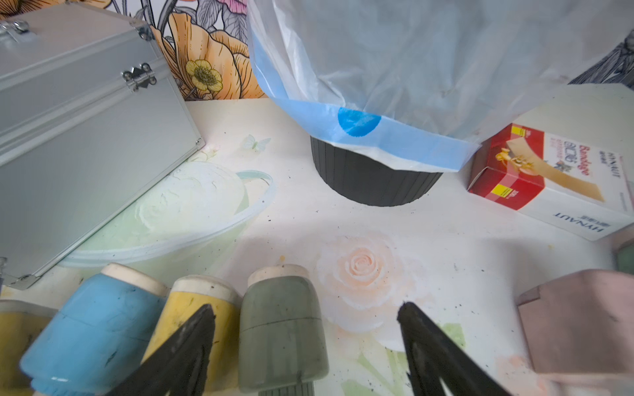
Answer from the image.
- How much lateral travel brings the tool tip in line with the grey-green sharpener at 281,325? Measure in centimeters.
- left: 1.7 centimeters
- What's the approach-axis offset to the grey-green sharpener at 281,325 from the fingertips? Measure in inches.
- 0.9 inches
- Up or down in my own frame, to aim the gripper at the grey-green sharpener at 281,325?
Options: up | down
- down
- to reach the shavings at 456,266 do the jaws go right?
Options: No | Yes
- Yes
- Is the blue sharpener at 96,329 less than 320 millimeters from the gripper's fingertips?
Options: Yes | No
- Yes
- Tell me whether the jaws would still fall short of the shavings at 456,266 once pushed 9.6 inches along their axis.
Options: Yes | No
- No
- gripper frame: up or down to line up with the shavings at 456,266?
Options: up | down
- down
